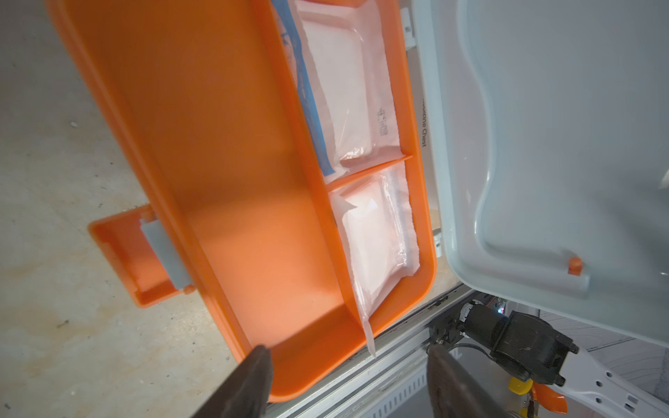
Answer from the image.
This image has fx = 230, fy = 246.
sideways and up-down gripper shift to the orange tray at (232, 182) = Left 6.3 centimeters, up 4.6 centimeters.
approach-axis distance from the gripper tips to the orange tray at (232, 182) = 6.8 centimeters.
